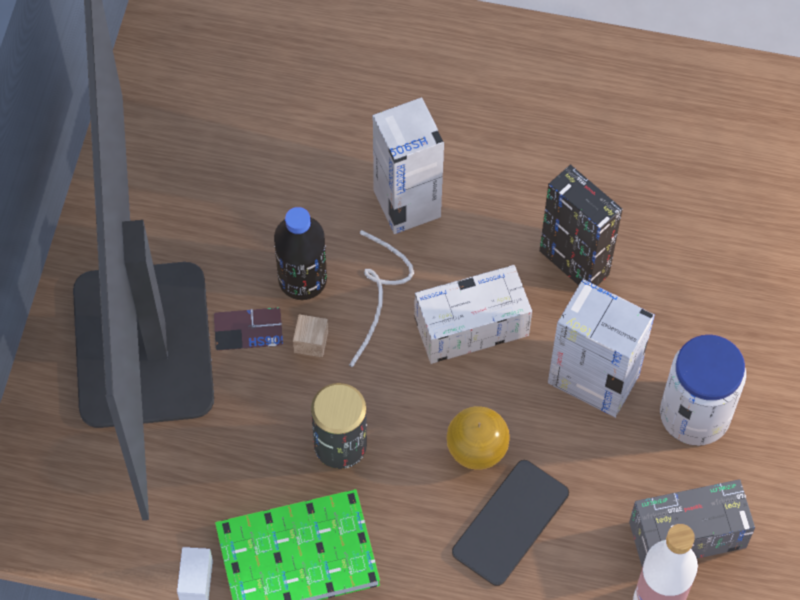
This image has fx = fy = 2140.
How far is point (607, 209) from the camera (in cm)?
262.5
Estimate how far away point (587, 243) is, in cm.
267.2
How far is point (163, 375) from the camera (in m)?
2.711
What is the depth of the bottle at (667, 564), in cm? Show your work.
Real size ≈ 5.9 cm
Edges: (646, 557), (695, 574)
Size in pixels = √((695 − 646)² + (574 − 557)²) = 52 px
Depth = focal length × real size / size in pixels = 2140 × 5.9 / 52 = 242.8 cm
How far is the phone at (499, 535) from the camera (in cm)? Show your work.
Real size ≈ 15.7 cm
Edges: (473, 571), (547, 473)
Size in pixels = √((547 − 473)² + (571 − 473)²) = 123 px
Depth = focal length × real size / size in pixels = 2140 × 15.7 / 123 = 273.2 cm
